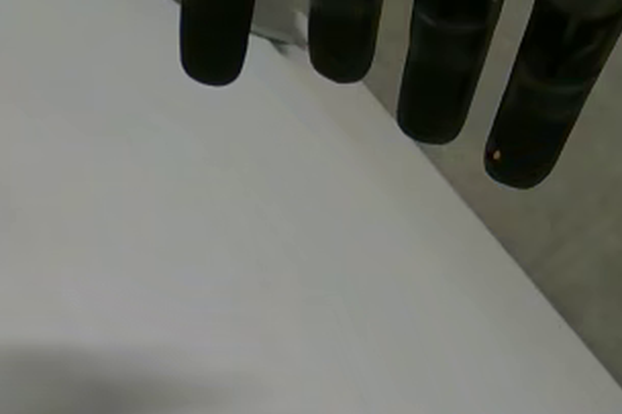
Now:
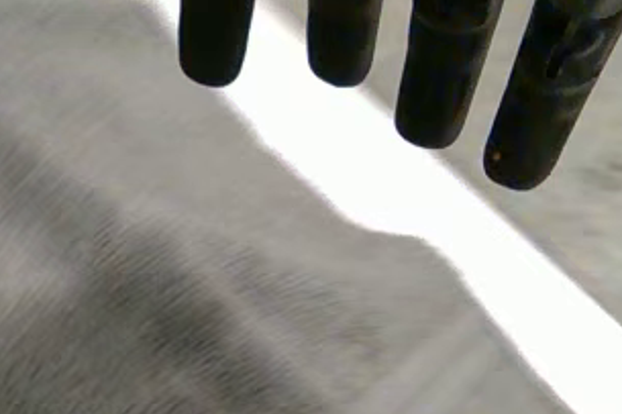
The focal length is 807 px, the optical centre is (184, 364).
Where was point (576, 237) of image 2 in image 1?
out of view
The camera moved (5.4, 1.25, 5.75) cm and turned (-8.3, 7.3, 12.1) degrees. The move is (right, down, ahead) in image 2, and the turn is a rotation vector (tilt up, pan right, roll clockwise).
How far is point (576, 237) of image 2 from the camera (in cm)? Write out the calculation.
Match in image 1: out of view, so can't triangulate
Estimated depth ≈ 59.0 cm
